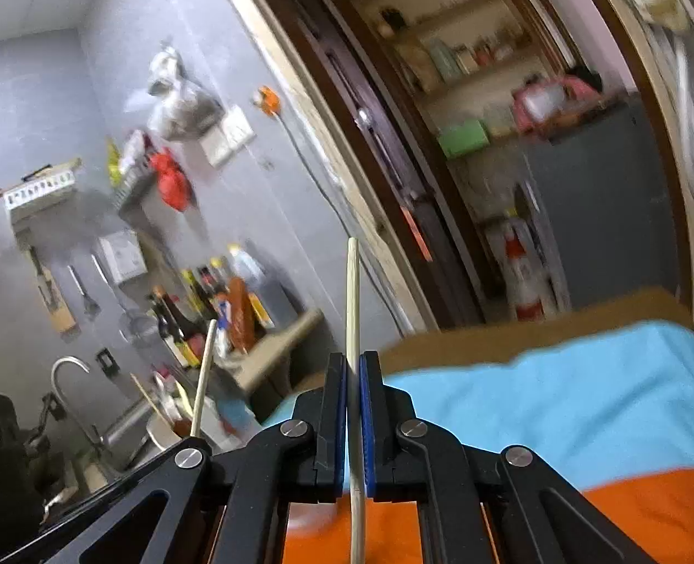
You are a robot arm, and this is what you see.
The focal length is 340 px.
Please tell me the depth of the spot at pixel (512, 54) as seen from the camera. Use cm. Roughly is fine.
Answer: 134 cm
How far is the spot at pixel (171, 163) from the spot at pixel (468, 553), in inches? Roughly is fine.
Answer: 41 in
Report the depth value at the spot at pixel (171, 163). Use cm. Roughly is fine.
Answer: 85 cm
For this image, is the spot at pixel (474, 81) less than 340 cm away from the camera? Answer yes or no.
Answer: yes
